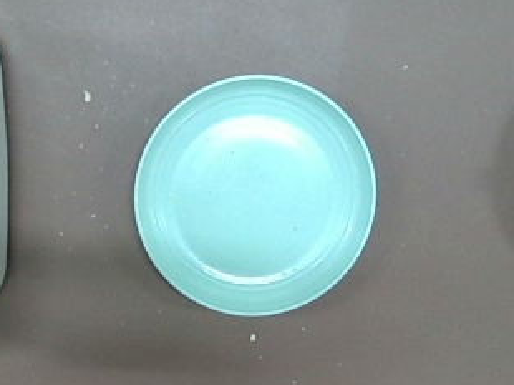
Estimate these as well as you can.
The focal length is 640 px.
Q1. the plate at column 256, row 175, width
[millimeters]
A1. 199 mm

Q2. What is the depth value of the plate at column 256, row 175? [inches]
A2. 21.4 in

